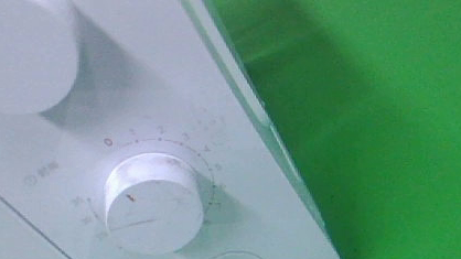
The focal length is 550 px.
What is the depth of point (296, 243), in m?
0.243
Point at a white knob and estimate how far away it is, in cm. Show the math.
Position in the image: (153, 201)
Edges: (154, 153), (154, 254)
Apparent size = 254 − 153 = 101 px
Actual size ≈ 3.9 cm
Depth = focal length × actual size ÷ apparent size = 550 × 3.9 ÷ 101 = 21.2 cm
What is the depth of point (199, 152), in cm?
20.7
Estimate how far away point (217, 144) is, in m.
0.207
